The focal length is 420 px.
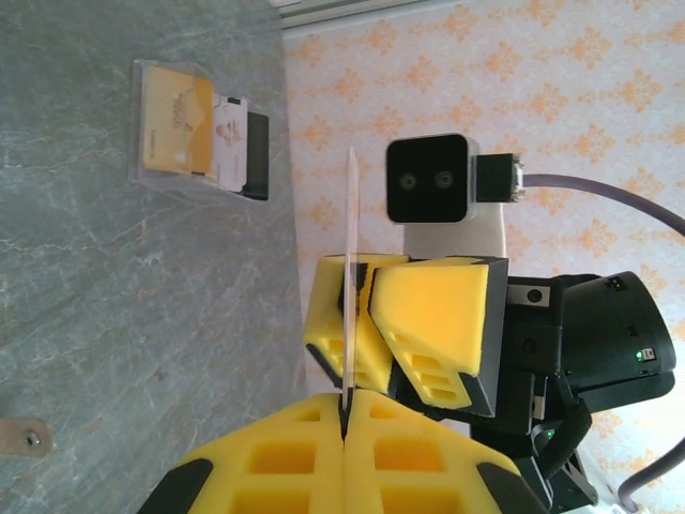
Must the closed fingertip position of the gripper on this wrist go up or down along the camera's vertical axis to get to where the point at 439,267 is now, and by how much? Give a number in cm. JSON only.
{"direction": "up", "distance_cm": 3.2}

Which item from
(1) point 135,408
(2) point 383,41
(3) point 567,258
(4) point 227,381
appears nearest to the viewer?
(1) point 135,408

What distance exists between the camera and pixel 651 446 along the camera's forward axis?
60.7 centimetres

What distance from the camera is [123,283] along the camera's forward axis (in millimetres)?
326

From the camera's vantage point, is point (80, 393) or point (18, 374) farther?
point (80, 393)

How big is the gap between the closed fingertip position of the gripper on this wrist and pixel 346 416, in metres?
0.017

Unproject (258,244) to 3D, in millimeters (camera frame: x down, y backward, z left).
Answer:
(-18, -561, 105)

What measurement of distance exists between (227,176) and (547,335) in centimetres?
30.8

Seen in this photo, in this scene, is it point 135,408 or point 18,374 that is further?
point 135,408

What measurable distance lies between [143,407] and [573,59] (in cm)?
71.8

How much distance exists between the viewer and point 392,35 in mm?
696

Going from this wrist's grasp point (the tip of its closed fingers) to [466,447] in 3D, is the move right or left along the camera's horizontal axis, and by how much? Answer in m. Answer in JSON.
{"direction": "right", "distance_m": 0.019}

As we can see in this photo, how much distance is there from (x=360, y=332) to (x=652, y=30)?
28.26 inches

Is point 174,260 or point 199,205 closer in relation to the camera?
point 174,260

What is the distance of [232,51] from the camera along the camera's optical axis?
1.682 feet

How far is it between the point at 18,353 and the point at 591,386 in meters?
0.329

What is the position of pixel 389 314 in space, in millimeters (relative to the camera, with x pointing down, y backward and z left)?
(16, -117, -14)

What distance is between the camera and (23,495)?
0.243 metres

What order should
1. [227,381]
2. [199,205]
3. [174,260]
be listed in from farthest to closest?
[227,381]
[199,205]
[174,260]

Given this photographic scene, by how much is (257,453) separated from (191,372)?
366 millimetres

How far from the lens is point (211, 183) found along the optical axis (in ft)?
1.203

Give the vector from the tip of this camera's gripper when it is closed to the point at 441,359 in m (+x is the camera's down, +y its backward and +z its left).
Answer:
(-0.006, -0.026, -0.028)

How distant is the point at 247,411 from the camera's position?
509 mm

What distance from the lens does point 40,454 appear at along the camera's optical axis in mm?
217

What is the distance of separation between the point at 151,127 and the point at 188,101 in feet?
0.137

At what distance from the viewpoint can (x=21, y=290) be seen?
24.7cm

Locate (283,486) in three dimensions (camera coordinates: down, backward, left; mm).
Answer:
(31, -58, 7)
